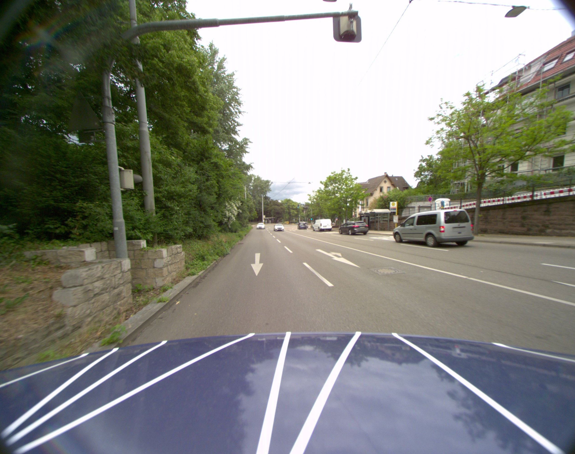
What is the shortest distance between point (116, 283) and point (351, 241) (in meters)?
15.1

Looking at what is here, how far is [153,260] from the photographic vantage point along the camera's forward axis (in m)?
5.05

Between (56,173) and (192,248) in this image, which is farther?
(192,248)

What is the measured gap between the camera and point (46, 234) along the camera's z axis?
422cm

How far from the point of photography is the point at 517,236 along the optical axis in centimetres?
1276

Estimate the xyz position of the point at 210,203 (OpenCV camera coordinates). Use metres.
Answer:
(-4.01, -1.19, 10.81)

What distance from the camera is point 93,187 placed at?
481 cm

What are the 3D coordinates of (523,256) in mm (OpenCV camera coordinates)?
(8708, 1096, 7546)

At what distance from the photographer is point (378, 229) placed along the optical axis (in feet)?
92.4

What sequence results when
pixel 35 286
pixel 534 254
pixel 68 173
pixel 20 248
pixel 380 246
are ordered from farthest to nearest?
1. pixel 380 246
2. pixel 534 254
3. pixel 68 173
4. pixel 20 248
5. pixel 35 286

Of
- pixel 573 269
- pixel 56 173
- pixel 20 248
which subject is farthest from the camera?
pixel 573 269

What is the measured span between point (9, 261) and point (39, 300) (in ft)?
6.01

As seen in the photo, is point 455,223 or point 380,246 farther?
point 380,246

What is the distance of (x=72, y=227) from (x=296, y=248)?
10.8 metres

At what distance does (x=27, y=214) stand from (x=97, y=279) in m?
2.60

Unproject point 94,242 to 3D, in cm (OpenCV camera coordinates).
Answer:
(-439, 36, 474)

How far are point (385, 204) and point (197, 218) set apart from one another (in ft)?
118

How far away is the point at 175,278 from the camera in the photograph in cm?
595

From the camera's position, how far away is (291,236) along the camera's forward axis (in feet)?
82.0

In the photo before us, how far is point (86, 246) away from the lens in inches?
182

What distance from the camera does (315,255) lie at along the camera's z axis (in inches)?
409

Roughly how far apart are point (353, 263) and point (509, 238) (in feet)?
36.9
